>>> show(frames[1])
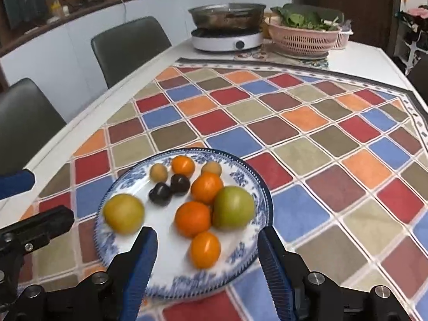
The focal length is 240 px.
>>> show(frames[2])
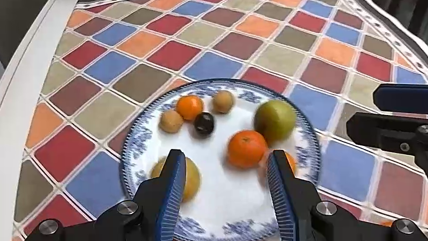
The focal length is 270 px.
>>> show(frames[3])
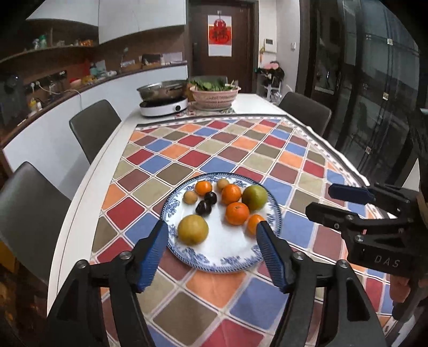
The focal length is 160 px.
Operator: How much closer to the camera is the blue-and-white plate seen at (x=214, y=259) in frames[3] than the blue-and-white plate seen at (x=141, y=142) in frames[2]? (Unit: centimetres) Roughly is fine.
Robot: 7 centimeters
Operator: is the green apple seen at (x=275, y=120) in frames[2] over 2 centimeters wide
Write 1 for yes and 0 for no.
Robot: 1
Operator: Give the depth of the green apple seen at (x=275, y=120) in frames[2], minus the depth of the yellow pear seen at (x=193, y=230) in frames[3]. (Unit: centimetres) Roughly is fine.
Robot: 5 centimeters
